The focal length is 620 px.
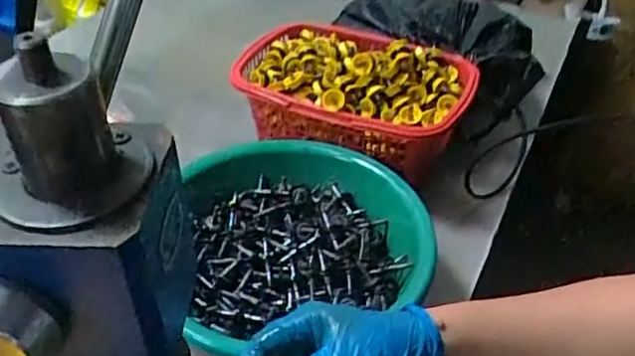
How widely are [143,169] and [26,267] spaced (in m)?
0.049

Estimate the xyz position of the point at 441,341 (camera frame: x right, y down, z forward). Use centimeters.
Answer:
(8.0, 10.6, 40.5)

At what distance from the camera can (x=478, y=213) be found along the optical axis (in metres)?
0.740

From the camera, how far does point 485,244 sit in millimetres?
697

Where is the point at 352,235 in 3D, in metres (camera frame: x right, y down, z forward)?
(0.034, 0.054, 0.593)

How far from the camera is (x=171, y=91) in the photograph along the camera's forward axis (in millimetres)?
844

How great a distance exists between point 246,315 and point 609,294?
0.303 meters

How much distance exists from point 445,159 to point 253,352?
1.416ft

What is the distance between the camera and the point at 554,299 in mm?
439

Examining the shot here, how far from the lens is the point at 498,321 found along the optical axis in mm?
418

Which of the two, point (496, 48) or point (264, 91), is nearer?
point (264, 91)

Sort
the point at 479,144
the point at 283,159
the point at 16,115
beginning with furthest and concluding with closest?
the point at 479,144 → the point at 283,159 → the point at 16,115

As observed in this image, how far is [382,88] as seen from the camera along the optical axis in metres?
0.693

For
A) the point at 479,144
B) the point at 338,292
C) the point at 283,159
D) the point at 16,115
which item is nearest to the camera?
the point at 16,115

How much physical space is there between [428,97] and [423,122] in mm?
55

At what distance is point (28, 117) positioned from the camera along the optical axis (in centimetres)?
18.5

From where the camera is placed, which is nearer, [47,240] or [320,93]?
[47,240]

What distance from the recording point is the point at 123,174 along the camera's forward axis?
0.212 m

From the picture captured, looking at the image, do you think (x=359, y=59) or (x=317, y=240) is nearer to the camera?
(x=317, y=240)

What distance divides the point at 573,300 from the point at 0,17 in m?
1.899

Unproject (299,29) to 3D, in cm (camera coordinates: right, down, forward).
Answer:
(-2.3, -18.8, 78.8)

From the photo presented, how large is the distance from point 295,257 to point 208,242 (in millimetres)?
95

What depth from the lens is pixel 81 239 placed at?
196 mm
